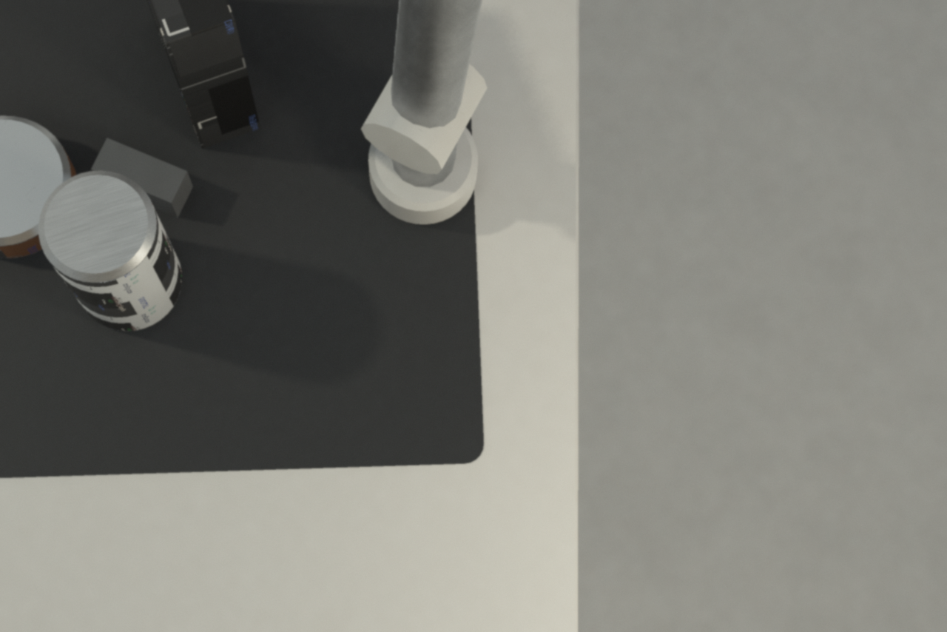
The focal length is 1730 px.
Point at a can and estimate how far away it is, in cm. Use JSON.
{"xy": [111, 249], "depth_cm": 96.7}
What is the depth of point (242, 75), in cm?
102.8
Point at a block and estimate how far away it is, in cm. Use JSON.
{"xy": [149, 174], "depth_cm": 107.5}
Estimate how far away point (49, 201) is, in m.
0.97
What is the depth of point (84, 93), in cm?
111.9
